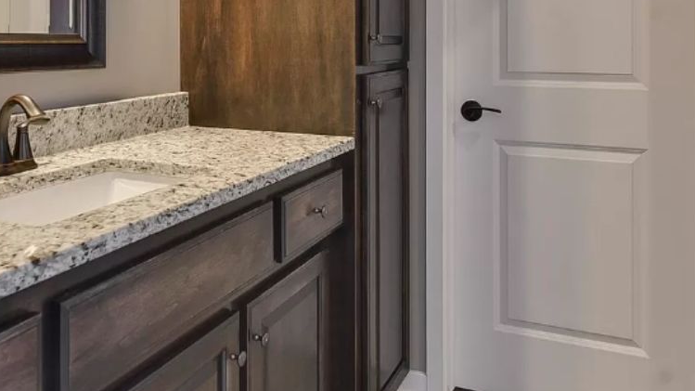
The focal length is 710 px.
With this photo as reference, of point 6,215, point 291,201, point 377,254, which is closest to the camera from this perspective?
point 6,215

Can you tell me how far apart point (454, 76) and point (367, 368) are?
913 millimetres

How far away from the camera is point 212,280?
3.76ft

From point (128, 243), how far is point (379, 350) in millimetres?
1205

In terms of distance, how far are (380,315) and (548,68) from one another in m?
0.87

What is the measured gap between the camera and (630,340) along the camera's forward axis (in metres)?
2.11

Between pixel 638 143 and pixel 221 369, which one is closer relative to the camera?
pixel 221 369

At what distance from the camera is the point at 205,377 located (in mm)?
1174

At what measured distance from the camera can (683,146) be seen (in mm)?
1962

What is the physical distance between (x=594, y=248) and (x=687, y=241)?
0.82ft

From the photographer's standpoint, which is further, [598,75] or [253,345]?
[598,75]

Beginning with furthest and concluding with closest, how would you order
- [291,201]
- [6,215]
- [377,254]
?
[377,254], [291,201], [6,215]

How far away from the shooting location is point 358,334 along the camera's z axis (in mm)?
1832

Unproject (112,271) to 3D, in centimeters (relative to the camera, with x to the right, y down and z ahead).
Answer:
(-31, 10, 92)

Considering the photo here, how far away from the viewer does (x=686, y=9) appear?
1.90 meters

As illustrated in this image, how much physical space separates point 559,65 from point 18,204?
1515mm

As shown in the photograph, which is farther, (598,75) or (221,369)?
(598,75)

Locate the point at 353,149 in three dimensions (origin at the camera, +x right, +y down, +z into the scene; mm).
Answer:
(16, -115, 1737)

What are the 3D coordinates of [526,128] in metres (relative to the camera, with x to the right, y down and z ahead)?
(0.54, -0.20, 2.13)

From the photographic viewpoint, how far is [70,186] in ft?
4.38

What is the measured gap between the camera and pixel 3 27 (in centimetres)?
141

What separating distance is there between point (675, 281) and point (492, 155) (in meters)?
0.62

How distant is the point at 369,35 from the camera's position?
1787 millimetres
